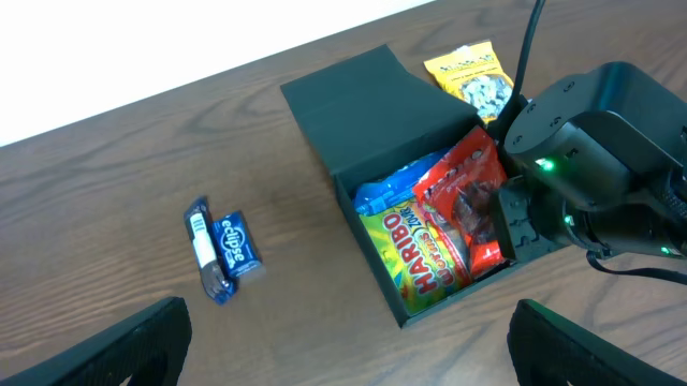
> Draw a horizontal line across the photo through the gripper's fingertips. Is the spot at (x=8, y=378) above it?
No.
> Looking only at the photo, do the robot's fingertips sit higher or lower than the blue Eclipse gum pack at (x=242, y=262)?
In the photo, the robot's fingertips appear lower than the blue Eclipse gum pack at (x=242, y=262).
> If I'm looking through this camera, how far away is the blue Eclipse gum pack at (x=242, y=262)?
It's about 42.7 cm away.
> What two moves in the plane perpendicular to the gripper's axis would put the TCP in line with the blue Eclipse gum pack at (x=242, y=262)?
Move 12.7 cm left and 19.1 cm down.
